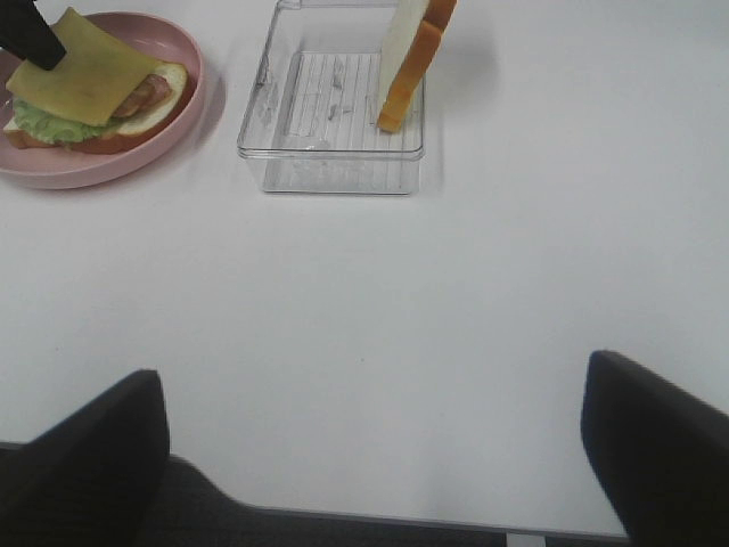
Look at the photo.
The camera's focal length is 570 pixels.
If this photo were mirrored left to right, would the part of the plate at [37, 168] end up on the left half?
No
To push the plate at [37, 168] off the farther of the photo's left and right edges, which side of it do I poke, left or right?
Left
